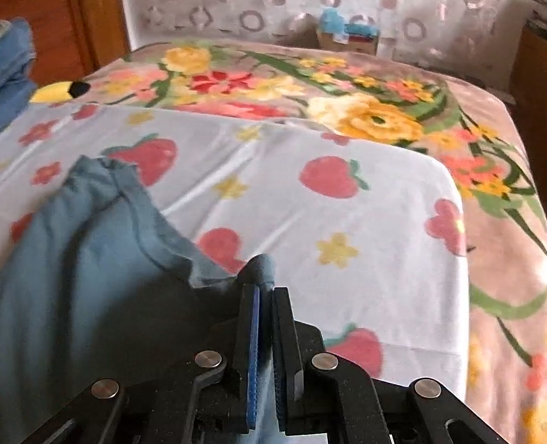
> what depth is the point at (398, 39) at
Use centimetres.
Relative to the camera, the point at (398, 39) sits at a depth of 153.6 cm.
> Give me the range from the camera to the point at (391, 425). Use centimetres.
Seen from the camera, the point at (391, 425) lies at a depth of 6.5 cm.
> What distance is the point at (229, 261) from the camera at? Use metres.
The point at (229, 261) is at a depth of 0.201 m.
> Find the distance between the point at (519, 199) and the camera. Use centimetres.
From the lens, the point at (519, 199) is about 61.0 cm away.
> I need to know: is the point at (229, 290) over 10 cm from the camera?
yes
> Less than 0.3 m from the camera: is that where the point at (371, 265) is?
yes
